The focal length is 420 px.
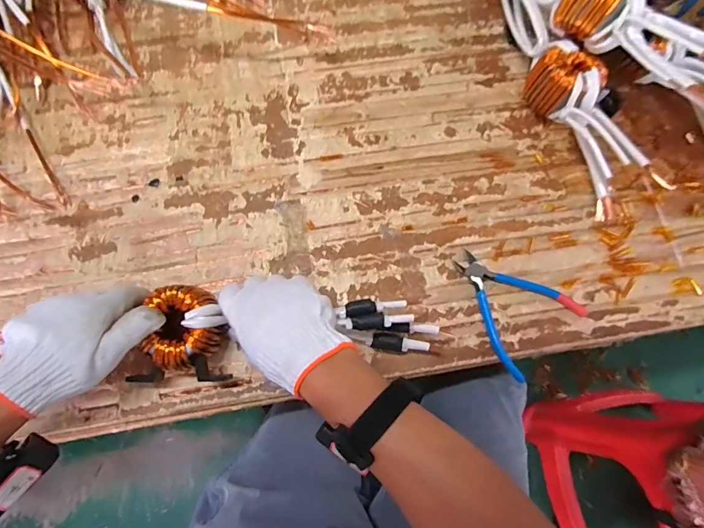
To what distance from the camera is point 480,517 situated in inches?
10.52

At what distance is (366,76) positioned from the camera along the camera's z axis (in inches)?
23.27

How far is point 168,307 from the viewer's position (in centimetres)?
40.5

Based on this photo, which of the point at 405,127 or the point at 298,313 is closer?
the point at 298,313

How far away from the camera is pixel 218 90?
568 millimetres

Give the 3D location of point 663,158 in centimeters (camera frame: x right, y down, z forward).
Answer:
(40.7, -13.8, 58.2)

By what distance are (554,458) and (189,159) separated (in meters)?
1.033

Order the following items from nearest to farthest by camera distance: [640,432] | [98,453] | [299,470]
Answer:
[299,470], [640,432], [98,453]

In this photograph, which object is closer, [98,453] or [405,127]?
[405,127]

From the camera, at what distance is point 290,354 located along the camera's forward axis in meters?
0.344

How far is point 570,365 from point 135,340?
1.250 meters

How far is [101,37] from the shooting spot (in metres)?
0.573

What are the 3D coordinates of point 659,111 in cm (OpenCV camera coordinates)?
(41.7, -20.8, 60.4)

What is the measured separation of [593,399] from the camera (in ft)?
3.660

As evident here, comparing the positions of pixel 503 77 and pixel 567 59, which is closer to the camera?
pixel 567 59

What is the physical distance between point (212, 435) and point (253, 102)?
2.972 feet

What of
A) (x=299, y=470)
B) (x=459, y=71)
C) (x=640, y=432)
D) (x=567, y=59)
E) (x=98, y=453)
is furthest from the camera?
(x=98, y=453)

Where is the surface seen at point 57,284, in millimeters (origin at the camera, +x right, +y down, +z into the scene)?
(-346, 23, 468)

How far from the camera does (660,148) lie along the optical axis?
58.4 centimetres

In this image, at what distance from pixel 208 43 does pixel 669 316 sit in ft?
2.266

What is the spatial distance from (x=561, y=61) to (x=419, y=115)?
0.175 meters

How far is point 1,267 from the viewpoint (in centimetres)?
46.8

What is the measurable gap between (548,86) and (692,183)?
0.223 metres
